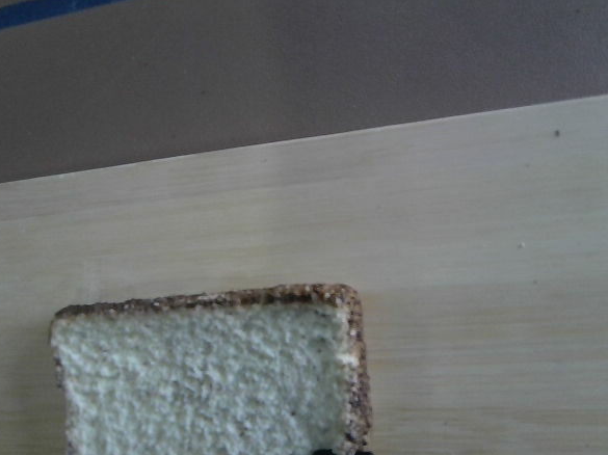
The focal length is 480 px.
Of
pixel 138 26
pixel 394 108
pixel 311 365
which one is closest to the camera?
pixel 311 365

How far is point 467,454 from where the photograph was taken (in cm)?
15.6

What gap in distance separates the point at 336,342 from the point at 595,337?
8.0 centimetres

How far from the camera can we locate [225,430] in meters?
0.160

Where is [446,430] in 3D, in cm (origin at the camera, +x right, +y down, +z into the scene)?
(4.6, 6.6, 15.7)

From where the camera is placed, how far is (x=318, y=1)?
184 mm

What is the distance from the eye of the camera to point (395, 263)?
16.3cm

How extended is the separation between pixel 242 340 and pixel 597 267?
4.50 inches

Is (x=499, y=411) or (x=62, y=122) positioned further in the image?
(x=62, y=122)

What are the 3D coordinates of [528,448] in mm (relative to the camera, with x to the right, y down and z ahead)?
(71, 70, 152)

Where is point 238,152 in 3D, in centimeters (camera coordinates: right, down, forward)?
(-2.4, -2.8, 17.9)

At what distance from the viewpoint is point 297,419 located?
0.507ft

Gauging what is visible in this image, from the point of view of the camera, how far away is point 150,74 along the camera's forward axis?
198 mm

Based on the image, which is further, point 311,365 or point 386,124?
point 386,124

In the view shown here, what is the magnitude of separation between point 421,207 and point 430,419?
70 mm

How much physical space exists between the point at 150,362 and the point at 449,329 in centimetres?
10.2

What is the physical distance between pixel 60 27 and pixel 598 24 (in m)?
0.213

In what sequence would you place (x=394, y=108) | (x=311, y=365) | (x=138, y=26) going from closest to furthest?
(x=311, y=365), (x=394, y=108), (x=138, y=26)

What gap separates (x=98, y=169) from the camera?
0.189 metres

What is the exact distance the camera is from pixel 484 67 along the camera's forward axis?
169 mm

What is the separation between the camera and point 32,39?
21.1 cm

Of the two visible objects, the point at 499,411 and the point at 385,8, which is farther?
the point at 385,8

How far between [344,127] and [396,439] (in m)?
0.111
